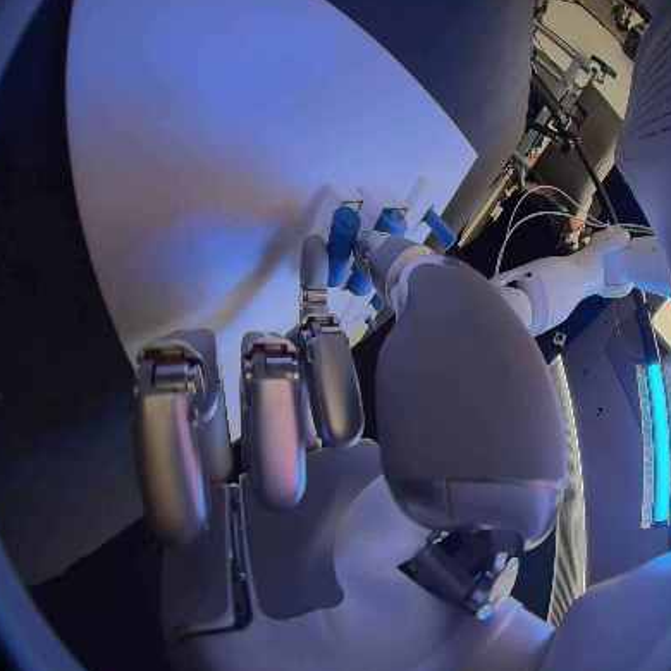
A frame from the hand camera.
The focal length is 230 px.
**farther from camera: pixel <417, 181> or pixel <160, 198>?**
Pixel <417, 181>.

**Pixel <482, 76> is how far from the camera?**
About 12.5 centimeters.

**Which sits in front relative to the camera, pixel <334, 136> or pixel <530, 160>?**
Pixel <334, 136>.

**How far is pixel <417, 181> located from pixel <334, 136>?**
About 11.5 centimeters.

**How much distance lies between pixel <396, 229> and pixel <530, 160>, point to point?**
About 136.8 centimeters.

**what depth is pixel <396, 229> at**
About 14.5 centimeters.

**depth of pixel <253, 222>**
About 9.9 centimeters.

